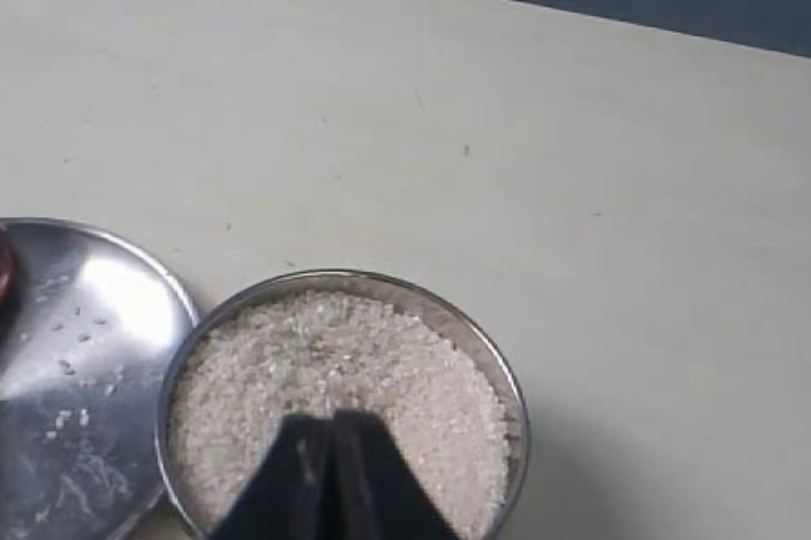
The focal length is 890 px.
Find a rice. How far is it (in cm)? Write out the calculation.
Pixel: (314, 352)
Edge pixels: (172, 401), (505, 424)
Apparent size = sqrt((505 - 172)^2 + (424 - 401)^2) = 334 px
Real size: about 12.7 cm
Depth = focal length * real size / apparent size = 890 * 12.7 / 334 = 33.8 cm
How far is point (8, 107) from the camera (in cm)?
54.4
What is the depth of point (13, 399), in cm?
40.2
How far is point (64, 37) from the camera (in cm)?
59.7
